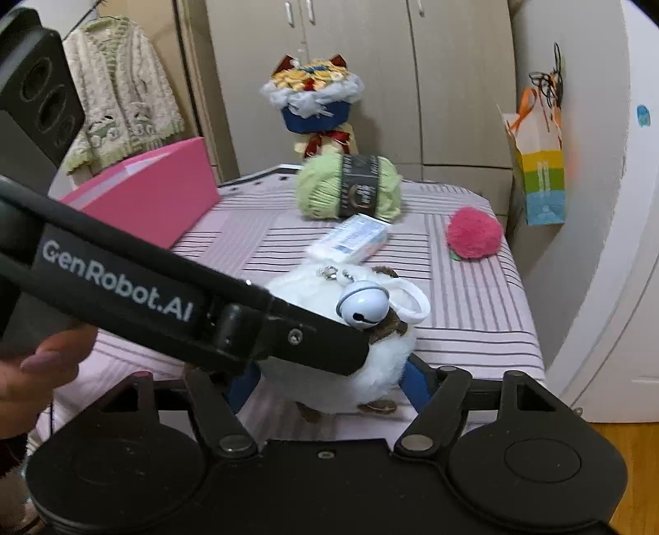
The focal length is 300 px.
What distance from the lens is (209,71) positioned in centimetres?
104.8

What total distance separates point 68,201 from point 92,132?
0.73m

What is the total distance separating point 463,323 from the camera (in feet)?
0.69

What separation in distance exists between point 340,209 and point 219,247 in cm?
14.9

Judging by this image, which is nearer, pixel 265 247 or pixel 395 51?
pixel 265 247

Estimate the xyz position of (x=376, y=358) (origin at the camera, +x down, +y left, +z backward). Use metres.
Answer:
(0.030, -0.021, -0.125)

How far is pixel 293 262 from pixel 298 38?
94.7 cm

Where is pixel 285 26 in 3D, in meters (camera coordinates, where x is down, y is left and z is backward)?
(-0.882, 0.135, -0.758)

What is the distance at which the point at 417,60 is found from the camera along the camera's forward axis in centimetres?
76.2

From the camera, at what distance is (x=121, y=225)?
27.8 cm

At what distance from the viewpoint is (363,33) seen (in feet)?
2.43

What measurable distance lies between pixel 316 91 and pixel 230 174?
0.80 m

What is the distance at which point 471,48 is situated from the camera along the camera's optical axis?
683 millimetres

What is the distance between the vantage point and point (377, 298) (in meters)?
0.11

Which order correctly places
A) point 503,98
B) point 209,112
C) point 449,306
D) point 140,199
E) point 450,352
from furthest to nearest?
point 209,112 → point 503,98 → point 140,199 → point 449,306 → point 450,352

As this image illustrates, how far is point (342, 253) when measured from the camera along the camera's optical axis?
0.27 meters

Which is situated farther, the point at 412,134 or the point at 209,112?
the point at 209,112

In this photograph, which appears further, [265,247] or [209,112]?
[209,112]

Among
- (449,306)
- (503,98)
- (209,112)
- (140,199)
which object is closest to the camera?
(449,306)

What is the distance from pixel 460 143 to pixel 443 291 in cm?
90.7

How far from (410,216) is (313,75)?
1.937 ft

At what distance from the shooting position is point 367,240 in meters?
0.28

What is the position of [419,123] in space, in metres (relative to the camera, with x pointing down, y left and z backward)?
(-0.550, -0.319, -0.900)
